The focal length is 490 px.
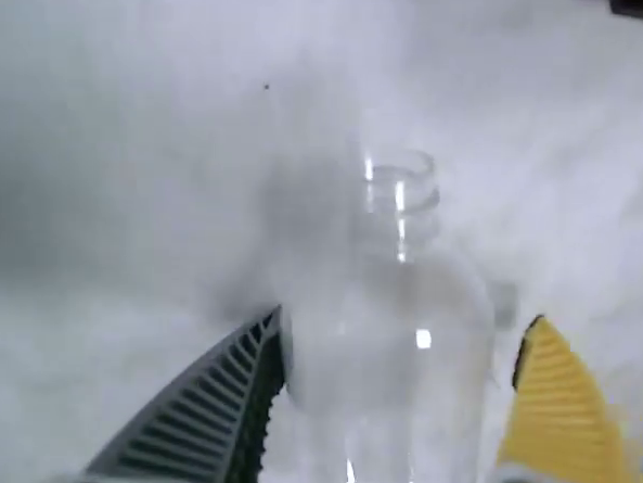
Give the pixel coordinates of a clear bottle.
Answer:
(388,258)

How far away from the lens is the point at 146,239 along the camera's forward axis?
11.8 cm

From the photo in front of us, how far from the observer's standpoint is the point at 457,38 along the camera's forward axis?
0.325 feet

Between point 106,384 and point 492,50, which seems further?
point 106,384

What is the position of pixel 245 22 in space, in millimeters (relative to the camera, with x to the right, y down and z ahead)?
(-15, -43, 98)

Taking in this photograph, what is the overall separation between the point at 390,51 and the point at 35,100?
0.247 ft

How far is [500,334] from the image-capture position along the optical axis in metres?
0.125

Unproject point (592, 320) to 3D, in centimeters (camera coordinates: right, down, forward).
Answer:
(7.1, 2.1, 12.7)

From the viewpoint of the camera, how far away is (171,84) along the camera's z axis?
0.103m

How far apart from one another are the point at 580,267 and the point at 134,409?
0.413ft

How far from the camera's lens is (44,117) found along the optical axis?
10.6 cm

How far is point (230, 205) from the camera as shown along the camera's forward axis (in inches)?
4.50

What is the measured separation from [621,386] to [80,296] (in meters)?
0.148

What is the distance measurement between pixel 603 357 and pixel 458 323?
4.5 cm

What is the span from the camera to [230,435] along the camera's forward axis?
0.089m

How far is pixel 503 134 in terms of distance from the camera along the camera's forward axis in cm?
10.7
